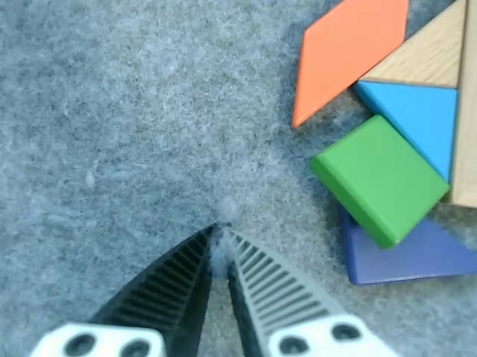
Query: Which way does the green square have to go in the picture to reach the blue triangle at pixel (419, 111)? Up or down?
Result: Up
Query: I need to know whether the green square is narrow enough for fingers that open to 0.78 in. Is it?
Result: No
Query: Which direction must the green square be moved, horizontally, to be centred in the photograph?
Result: Left
